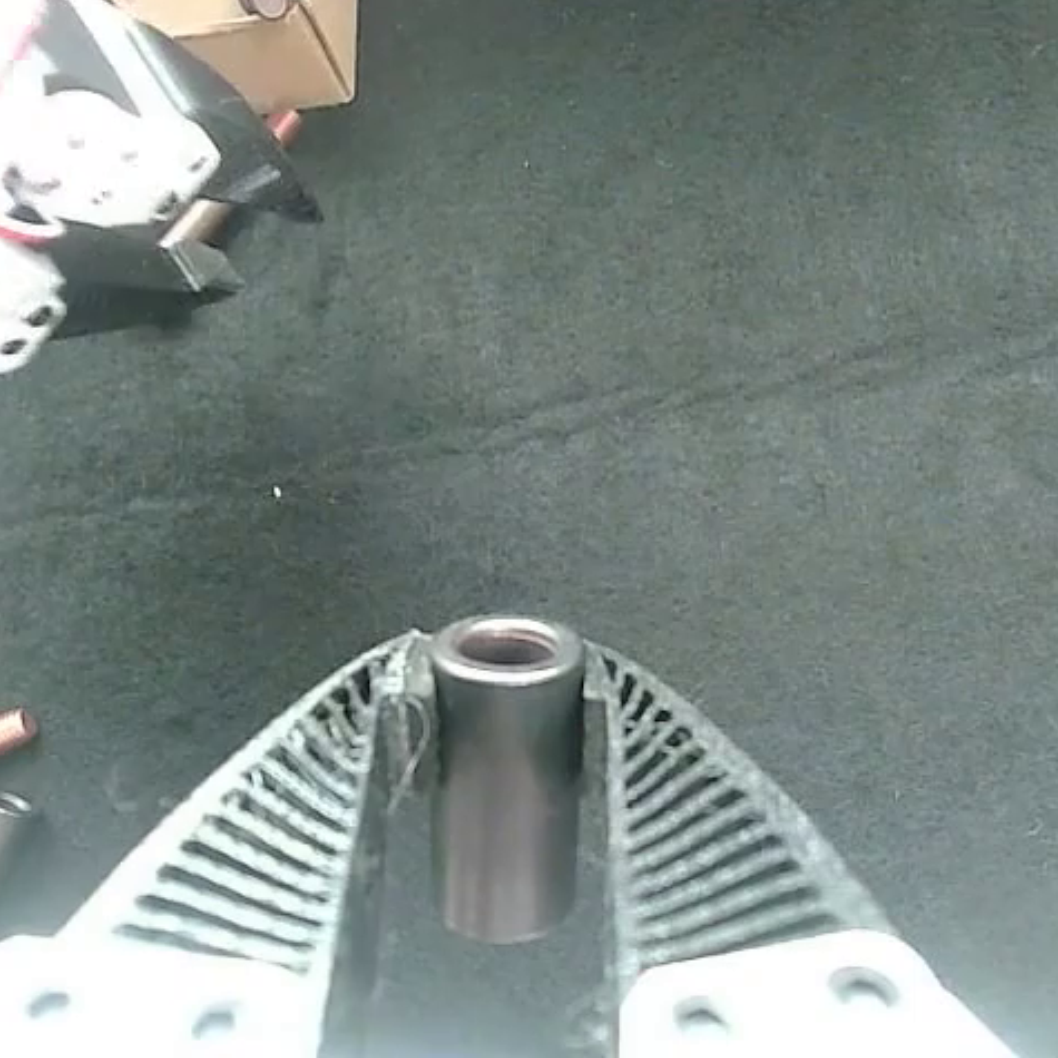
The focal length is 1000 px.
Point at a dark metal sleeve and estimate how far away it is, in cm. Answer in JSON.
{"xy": [508, 669], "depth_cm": 12.2}
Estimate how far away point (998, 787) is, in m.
0.221
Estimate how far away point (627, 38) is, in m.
0.298
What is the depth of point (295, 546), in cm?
26.8
